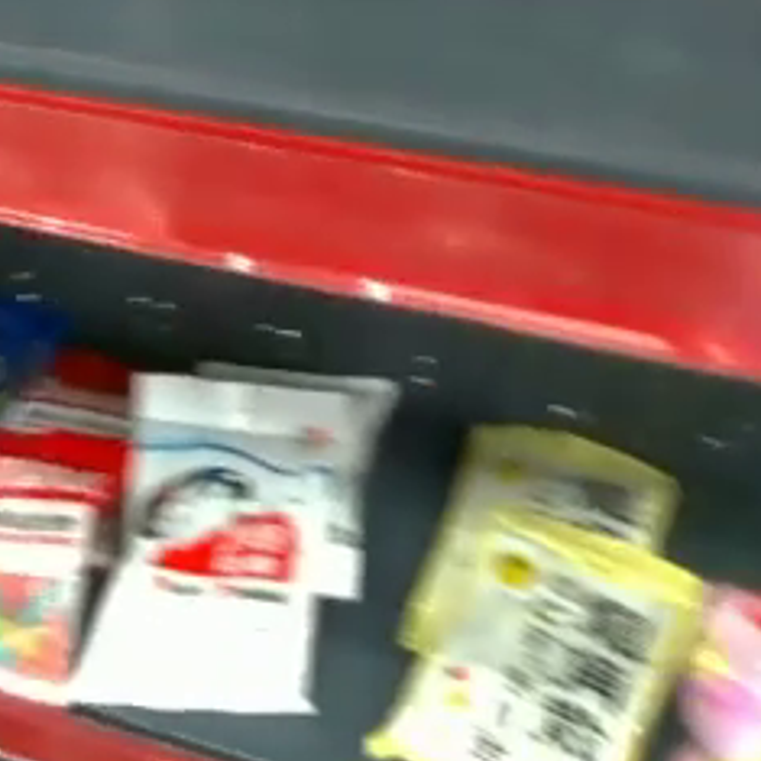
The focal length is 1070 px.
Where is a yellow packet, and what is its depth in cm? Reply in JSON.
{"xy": [535, 691], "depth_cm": 59.5}
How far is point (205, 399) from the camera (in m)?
0.700
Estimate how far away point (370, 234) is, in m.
0.277
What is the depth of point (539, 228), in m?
0.263
